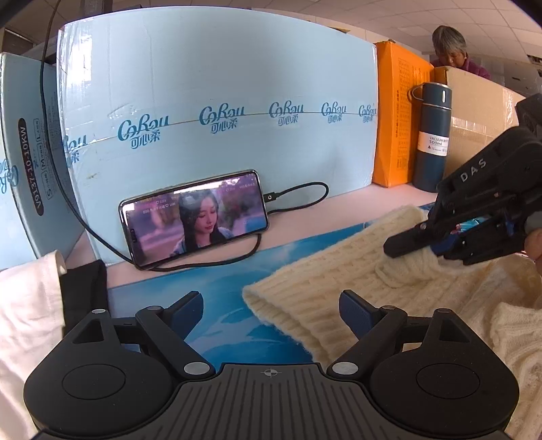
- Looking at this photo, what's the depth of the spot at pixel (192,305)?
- 122 millimeters
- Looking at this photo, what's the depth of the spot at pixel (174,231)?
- 252 millimeters
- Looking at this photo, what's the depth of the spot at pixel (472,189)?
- 118 millimeters
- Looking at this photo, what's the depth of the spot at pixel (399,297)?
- 179 millimeters
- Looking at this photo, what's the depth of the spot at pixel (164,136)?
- 228 millimeters
